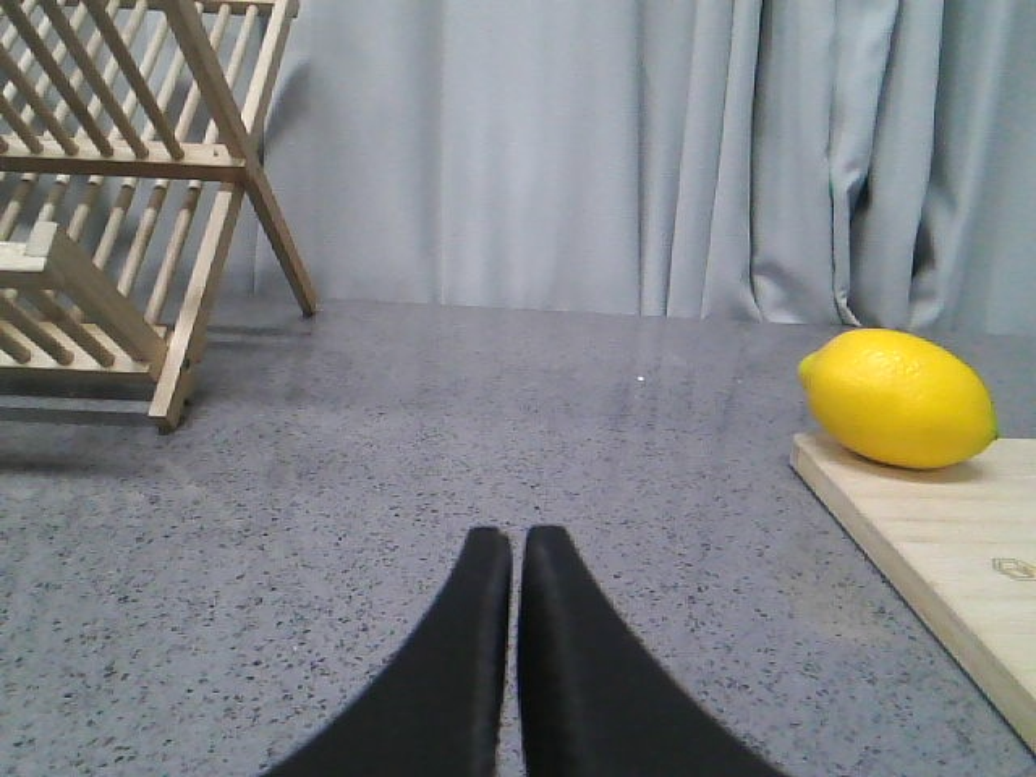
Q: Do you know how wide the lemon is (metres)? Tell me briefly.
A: The lemon measures 0.063 metres across.
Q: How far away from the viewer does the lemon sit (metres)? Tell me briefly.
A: The camera is separated from the lemon by 0.373 metres.
